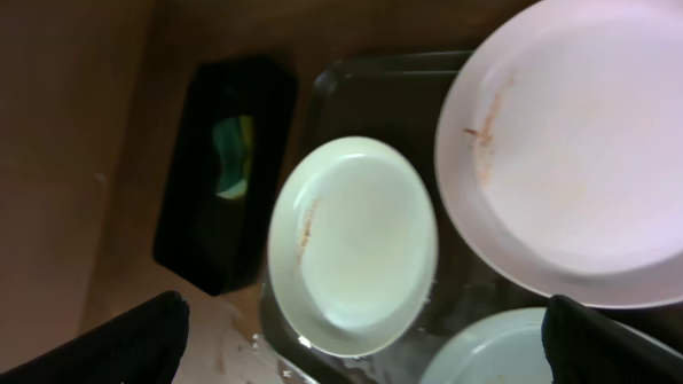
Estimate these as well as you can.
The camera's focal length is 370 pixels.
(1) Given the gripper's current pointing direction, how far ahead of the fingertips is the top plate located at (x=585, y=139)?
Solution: 15.6 cm along the approach axis.
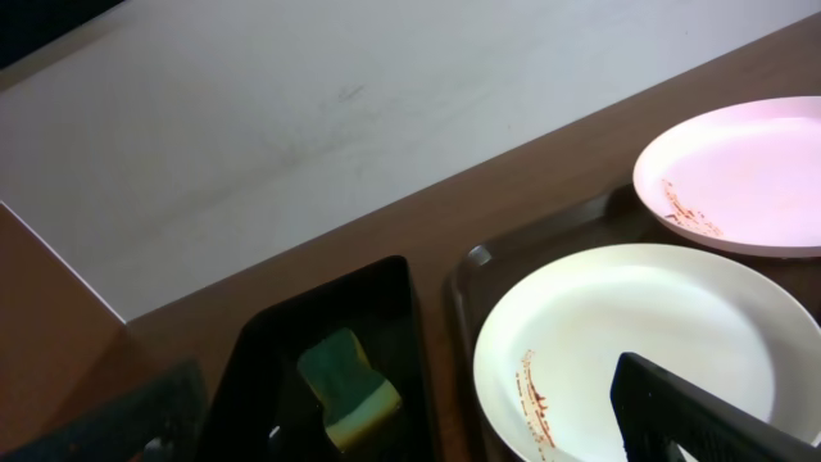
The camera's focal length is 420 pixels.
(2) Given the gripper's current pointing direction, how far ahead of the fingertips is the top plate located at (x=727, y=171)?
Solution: 27.4 cm along the approach axis.
